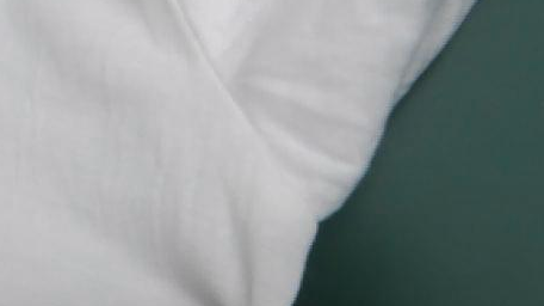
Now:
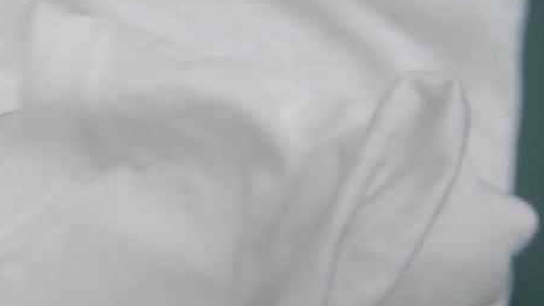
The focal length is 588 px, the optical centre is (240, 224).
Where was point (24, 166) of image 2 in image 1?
out of view
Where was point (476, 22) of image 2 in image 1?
out of view
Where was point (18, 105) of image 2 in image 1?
out of view
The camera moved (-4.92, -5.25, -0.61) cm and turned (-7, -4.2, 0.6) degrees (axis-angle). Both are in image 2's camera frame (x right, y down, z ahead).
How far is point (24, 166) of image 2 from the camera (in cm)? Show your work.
Match in image 1: out of view, so can't triangulate
Depth by eye ≈ 19.9 cm
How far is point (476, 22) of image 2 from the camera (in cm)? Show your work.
Match in image 1: out of view, so can't triangulate
Depth by eye ≈ 16.8 cm
